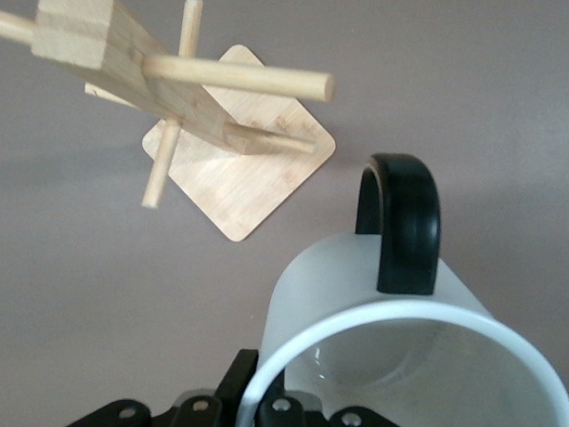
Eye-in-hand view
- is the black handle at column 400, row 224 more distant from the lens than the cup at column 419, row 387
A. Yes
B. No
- B. No
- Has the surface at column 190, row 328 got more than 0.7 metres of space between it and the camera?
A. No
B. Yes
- A. No
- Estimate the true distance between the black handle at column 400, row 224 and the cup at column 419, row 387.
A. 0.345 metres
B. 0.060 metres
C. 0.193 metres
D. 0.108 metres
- D. 0.108 metres
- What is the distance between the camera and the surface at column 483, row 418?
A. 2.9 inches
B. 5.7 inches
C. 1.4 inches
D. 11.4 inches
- B. 5.7 inches
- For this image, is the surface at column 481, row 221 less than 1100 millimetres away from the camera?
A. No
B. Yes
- B. Yes
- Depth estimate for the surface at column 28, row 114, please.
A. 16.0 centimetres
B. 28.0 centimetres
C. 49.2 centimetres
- C. 49.2 centimetres
